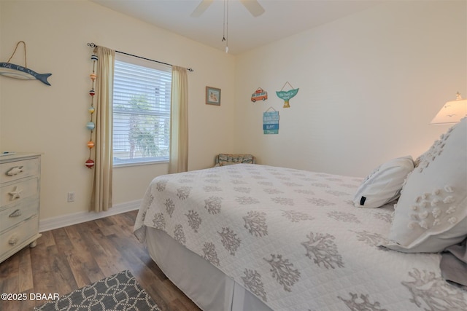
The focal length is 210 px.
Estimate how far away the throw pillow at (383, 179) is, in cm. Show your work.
Opposite edges: (355, 205), (411, 157)
Real size ≈ 39.3 cm
Size in pixels = √((411 - 355)² + (205 - 157)²) = 74 px
Depth = focal length × real size / size in pixels = 210 × 39.3 / 74 = 111.5 cm
